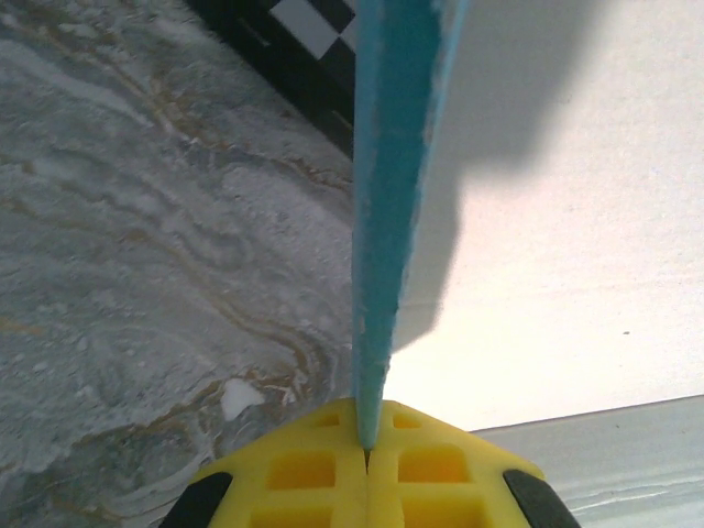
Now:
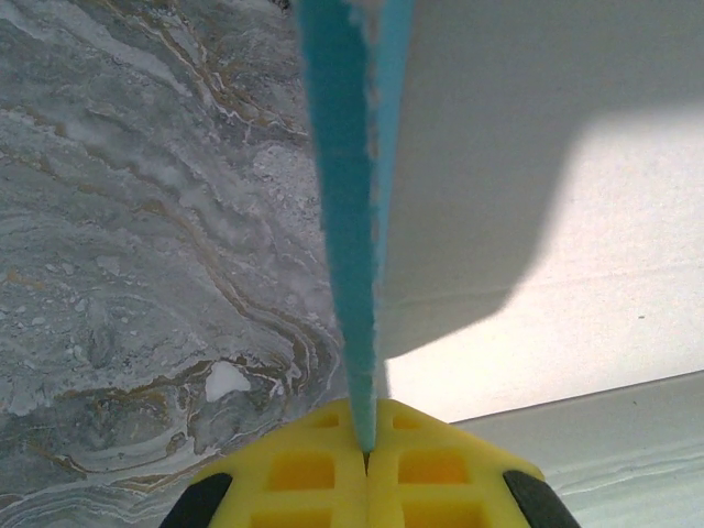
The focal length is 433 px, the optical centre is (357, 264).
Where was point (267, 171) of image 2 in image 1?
[237, 191]
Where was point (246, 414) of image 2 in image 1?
[266, 426]
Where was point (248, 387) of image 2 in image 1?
[262, 400]
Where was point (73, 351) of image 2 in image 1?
[83, 393]
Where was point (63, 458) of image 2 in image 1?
[93, 508]
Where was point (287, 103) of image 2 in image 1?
[242, 128]
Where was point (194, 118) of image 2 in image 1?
[159, 147]
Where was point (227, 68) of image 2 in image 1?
[180, 98]
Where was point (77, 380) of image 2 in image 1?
[93, 422]
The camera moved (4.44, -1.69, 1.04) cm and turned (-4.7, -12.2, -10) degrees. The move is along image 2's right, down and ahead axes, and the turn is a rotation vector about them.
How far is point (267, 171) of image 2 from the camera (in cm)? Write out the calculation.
Match in image 1: (237, 191)
Lens distortion: small
Without the rotation = (237, 191) rotated by (4.7, 12.2, 10) degrees = (348, 145)
Disparity in x = 348 − 267 = 81 px
Pixels from centre = 348 − 357 = -9 px
Depth = (focal length × move right − pixels from centre × move ahead) ÷ disparity = (433 × 4.44 − (-9) × 1.04) ÷ 81 = (1922.52 − (-9.36)) ÷ 81 = 1931.88 ÷ 81 = 23.9 cm
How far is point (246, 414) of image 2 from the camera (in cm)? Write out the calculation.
Match in image 1: (266, 426)
Lens distortion: small
Without the rotation = (266, 426) rotated by (4.7, 12.2, 10) degrees = (338, 374)
Disparity in x = 338 − 246 = 92 px
Pixels from centre = 338 − 357 = -19 px
Depth = (focal length × move right − pixels from centre × move ahead) ÷ disparity = (433 × 4.44 − (-19) × 1.04) ÷ 92 = (1922.52 − (-19.76)) ÷ 92 = 1942.28 ÷ 92 = 21.1 cm
